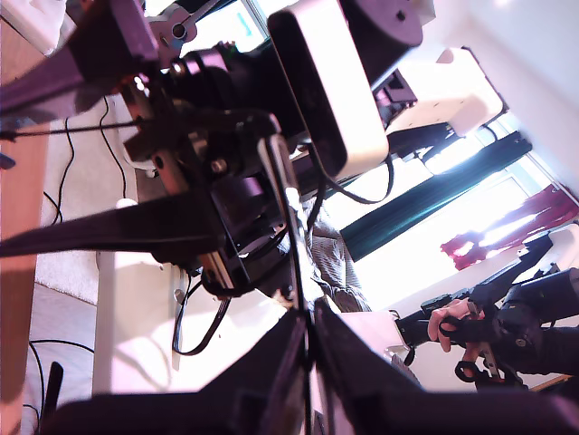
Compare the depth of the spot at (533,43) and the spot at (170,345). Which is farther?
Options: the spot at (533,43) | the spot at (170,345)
the spot at (533,43)
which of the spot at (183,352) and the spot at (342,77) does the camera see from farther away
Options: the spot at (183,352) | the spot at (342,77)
the spot at (183,352)
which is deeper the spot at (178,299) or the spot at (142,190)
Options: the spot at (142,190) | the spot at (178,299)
the spot at (142,190)
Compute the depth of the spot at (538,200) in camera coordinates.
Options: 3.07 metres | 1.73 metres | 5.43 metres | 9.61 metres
3.07 metres
